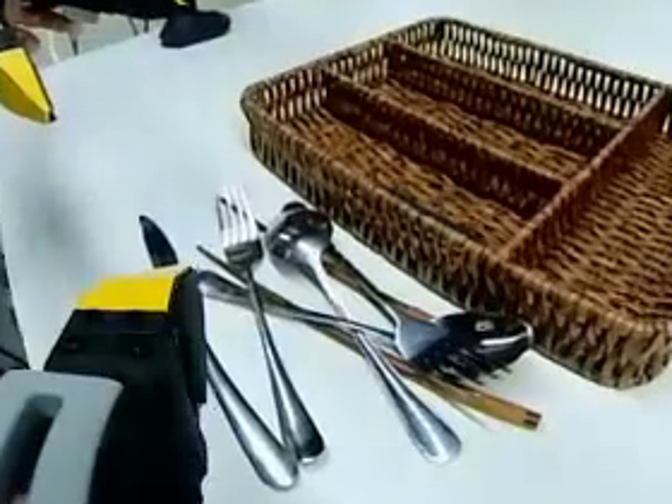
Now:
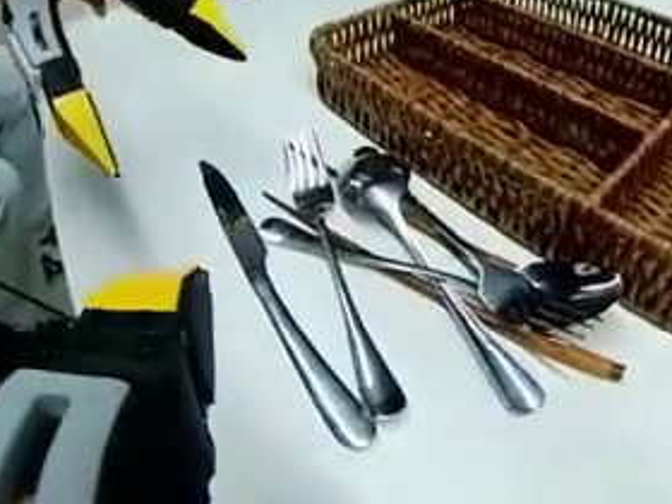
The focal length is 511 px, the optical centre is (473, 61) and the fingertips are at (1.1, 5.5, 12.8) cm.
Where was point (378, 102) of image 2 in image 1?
[302, 159]
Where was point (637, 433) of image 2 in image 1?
[554, 477]
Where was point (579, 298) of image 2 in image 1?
[487, 351]
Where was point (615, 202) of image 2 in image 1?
[531, 253]
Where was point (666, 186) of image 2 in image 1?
[589, 233]
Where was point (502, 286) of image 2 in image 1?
[418, 337]
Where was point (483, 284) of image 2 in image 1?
[400, 335]
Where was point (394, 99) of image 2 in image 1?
[316, 157]
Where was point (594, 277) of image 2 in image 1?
[492, 332]
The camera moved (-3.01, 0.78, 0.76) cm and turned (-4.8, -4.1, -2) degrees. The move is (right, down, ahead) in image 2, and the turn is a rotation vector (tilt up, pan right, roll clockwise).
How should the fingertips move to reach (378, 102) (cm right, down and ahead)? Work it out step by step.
Match in image 1: (302, 159)
Lens distortion: too large to triangulate
Estimated depth ≈ 32.9 cm
Right of the camera = (x - centre x) · depth / focal length = (378 - 473) · 32.9 / 511 = -6.1 cm
Down from the camera = (y - centre y) · depth / focal length = (102 - 61) · 32.9 / 511 = 2.6 cm
From the fingertips = (right, down, depth) - fingertips = (-6.1, 2.6, 32.9) - (1.1, 5.5, 12.8) = (-7.2, -2.9, 20.1) cm
Would closing now pinch that exact spot? no
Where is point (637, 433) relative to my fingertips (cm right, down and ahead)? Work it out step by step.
Match in image 1: (554, 477)
Lens distortion: too large to triangulate
Estimated depth ≈ 17.0 cm
Right of the camera ≈ 7.1 cm
Down from the camera ≈ 16.2 cm
From the fingertips = (right, down, depth) - fingertips = (7.1, 16.2, 17.0) - (1.1, 5.5, 12.8) = (6.0, 10.7, 4.2) cm
Would closing now pinch that exact spot? no
